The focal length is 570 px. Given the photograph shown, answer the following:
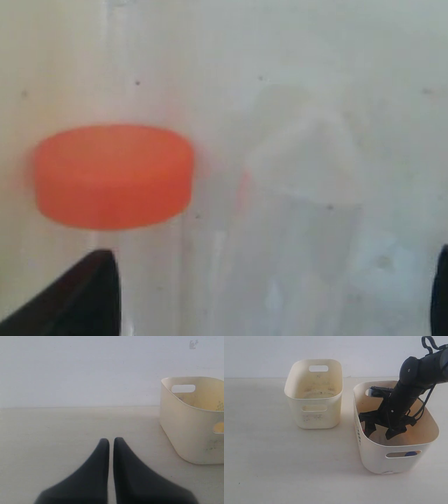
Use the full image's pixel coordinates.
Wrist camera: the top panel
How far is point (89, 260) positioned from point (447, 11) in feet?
0.282

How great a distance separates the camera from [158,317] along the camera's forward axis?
0.158 m

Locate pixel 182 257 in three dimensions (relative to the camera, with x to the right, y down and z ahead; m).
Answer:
(-0.010, 0.023, 0.150)

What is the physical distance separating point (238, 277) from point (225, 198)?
21 millimetres

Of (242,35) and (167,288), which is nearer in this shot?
(242,35)

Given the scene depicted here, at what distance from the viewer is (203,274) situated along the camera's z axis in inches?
5.90

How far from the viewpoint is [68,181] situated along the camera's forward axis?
0.408ft

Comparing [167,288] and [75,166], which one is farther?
[167,288]

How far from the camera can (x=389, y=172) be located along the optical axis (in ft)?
0.416

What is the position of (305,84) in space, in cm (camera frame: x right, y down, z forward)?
(1.8, -1.9, 12.8)

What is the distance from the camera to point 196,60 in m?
0.134

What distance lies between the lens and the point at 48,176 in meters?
0.127

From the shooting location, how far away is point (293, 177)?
13.5 centimetres

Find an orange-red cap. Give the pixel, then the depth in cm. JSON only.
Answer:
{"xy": [112, 174], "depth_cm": 12.3}

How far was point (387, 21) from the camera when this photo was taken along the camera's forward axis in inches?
4.65

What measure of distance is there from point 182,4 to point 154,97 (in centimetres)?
2.3

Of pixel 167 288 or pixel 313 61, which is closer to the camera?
pixel 313 61

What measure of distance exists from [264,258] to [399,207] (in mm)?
36
